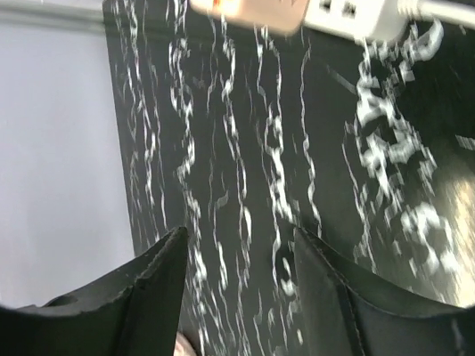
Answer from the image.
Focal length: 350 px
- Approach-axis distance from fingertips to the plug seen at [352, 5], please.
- 138 millimeters along the approach axis.
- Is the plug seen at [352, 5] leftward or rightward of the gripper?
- Right!
